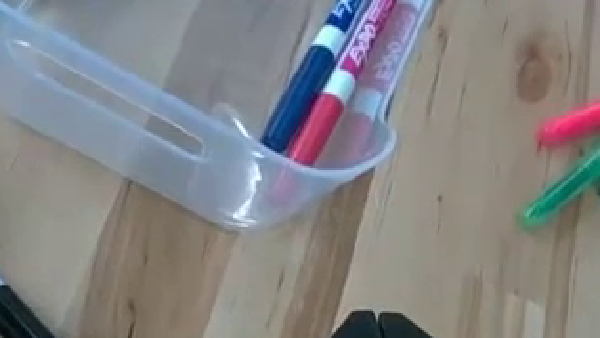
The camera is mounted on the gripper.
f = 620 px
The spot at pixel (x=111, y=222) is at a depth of twenty-one centimetres.
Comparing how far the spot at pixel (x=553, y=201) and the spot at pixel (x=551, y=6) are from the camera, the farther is the spot at pixel (x=551, y=6).
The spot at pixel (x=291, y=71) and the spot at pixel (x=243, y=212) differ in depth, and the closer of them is the spot at pixel (x=243, y=212).
